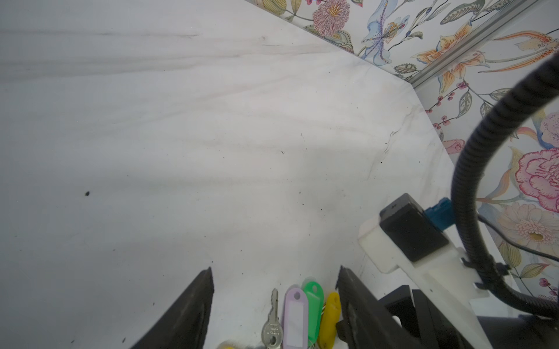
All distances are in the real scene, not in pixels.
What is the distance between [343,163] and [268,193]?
0.151 meters

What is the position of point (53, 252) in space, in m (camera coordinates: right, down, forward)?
(-0.139, 0.049, 0.122)

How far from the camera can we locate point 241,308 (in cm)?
16.2

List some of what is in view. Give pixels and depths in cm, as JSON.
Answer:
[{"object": "yellow tag", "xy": [331, 317], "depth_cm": 19.3}, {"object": "lilac tag", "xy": [295, 320], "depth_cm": 17.5}, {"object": "silver key", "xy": [272, 323], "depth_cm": 17.0}, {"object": "green tag", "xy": [314, 308], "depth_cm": 19.0}]

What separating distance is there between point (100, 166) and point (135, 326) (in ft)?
0.360

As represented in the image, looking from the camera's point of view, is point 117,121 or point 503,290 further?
point 117,121

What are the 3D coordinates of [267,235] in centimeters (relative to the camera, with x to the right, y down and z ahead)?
(-1.0, 6.2, 19.9)

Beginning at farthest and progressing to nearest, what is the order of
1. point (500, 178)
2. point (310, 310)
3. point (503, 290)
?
point (500, 178) → point (310, 310) → point (503, 290)

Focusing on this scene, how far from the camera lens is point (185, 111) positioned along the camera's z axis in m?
0.205

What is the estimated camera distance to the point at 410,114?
0.558 meters

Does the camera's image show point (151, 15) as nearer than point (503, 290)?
No

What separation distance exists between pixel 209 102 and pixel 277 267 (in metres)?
0.183

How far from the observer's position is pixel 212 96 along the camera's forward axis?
0.753ft

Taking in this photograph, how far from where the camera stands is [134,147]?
16.7 cm

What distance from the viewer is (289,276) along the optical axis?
194 millimetres

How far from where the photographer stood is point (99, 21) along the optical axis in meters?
0.194

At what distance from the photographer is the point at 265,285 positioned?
17.9 cm

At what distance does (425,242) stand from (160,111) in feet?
0.783
